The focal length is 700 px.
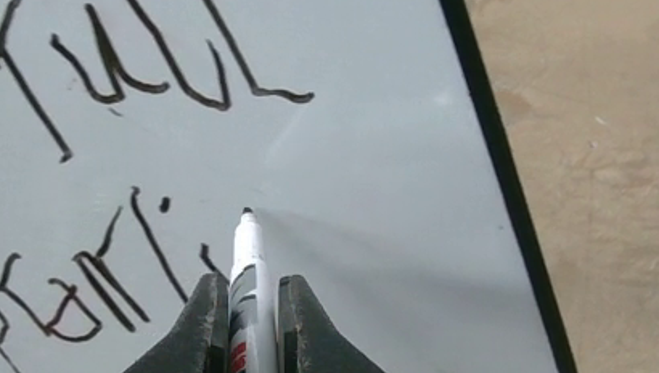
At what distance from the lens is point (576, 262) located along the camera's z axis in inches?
11.38

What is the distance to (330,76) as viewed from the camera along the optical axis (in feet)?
0.606

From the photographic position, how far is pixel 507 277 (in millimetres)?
209

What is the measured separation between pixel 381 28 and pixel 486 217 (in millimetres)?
61

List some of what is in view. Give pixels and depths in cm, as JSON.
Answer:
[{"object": "whiteboard", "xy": [373, 177], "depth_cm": 19.8}, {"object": "marker", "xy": [245, 245], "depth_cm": 17.7}]

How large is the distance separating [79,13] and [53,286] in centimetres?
10.0

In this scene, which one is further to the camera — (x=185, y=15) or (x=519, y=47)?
(x=519, y=47)

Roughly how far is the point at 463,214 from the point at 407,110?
0.116 ft

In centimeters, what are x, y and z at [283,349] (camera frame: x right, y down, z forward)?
(-0.8, 2.9, 12.1)

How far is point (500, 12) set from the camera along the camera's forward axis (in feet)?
1.234

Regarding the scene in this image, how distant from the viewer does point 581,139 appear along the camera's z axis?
1.046 feet

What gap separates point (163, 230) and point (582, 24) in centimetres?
23.9

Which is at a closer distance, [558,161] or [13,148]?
[13,148]

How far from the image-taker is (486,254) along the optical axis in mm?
206

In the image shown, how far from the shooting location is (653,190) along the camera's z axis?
0.294 metres

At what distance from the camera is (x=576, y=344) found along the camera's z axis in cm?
27.2

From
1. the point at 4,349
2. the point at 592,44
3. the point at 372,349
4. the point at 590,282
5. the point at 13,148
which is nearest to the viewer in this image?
the point at 13,148

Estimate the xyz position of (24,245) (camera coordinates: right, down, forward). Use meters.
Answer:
(-0.103, 0.020, 0.227)
